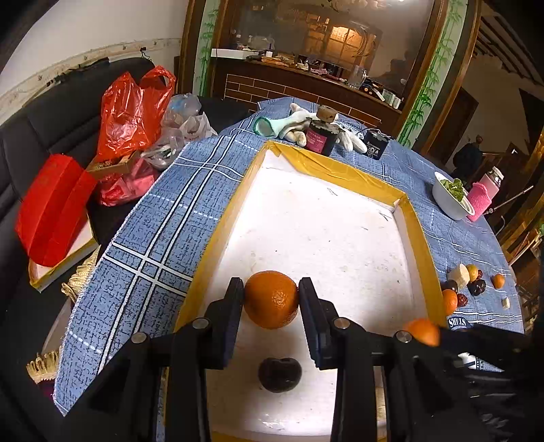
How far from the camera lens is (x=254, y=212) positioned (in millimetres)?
223

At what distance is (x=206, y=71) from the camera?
1.09m

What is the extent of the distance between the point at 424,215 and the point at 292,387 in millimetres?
356

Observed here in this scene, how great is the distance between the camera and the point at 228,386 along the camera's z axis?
0.11m

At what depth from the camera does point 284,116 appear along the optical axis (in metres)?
0.45

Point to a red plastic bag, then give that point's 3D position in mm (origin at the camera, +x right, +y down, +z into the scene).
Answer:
(133, 108), at (-451, -391, 488)

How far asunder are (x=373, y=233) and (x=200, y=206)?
0.21 metres

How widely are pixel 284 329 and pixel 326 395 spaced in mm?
66

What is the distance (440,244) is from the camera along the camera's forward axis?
0.27m

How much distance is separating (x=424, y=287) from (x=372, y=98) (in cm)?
113.3

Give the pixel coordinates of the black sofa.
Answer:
(51,115)

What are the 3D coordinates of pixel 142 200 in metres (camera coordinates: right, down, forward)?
(-0.130, -0.028, 0.181)

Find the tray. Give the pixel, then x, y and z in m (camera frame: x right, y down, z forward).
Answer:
(340,173), at (0.097, -0.077, 0.276)

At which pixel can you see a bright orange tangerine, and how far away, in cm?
[271, 299], 11.0 cm

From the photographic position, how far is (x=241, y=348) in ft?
0.43

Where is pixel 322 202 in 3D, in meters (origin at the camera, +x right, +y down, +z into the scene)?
(0.067, -0.034, 0.263)

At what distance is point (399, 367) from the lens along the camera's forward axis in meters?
0.05

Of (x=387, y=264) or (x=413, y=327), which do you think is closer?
(x=413, y=327)

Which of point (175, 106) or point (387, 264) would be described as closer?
point (387, 264)

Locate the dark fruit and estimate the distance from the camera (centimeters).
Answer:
[280, 374], 10.8 centimeters

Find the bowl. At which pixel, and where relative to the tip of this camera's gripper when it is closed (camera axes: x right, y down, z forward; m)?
(448, 201), offset (0.394, -0.096, 0.206)

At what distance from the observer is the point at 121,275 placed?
0.13 metres

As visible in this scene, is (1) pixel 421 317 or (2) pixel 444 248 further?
(2) pixel 444 248
